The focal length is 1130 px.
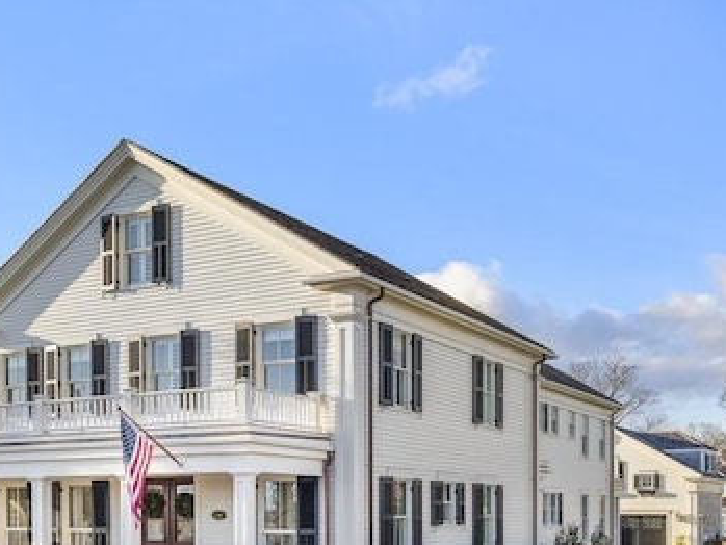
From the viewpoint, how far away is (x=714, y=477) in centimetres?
5809

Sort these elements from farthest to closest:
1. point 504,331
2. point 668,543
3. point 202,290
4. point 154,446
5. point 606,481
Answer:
point 668,543 → point 606,481 → point 504,331 → point 202,290 → point 154,446

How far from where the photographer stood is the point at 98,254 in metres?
25.0

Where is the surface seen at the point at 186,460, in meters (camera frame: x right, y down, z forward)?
(-3.17, 3.37, 19.99)

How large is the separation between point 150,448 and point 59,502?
6825 millimetres

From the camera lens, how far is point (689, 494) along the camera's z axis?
56092 millimetres

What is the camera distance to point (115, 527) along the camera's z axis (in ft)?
76.7

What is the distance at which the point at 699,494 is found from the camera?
187ft

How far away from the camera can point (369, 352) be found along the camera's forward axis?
2195 centimetres

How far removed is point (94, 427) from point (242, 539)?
4.06 metres

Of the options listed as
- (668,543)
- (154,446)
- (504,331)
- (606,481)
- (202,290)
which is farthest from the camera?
(668,543)

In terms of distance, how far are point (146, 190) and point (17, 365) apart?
18.1ft

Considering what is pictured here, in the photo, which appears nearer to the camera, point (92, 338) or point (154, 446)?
point (154, 446)

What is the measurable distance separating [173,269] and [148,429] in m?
4.51

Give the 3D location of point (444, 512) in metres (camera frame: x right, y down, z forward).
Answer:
(1.81, 5.38, 25.20)

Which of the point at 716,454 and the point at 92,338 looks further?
the point at 716,454

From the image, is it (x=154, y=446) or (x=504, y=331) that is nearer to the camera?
(x=154, y=446)

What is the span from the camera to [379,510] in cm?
2202

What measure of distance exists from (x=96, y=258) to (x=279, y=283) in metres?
4.98

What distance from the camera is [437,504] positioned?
2489cm

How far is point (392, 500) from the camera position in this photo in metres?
22.6

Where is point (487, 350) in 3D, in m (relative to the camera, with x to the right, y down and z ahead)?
(3.10, 1.95, 28.29)

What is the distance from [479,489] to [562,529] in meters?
10.4
